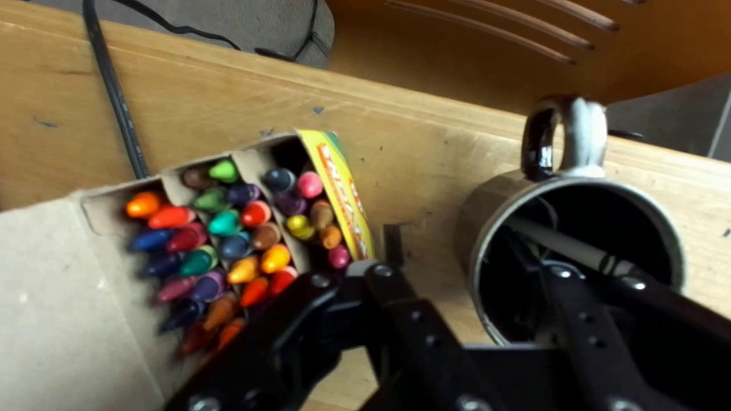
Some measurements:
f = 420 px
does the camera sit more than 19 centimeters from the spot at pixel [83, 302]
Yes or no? No.
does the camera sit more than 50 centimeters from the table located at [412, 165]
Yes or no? No.
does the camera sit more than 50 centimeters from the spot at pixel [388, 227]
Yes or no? No.
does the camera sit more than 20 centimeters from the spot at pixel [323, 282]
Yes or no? No.
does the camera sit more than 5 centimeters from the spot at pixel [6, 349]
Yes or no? Yes.
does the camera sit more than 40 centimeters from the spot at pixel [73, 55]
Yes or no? No.
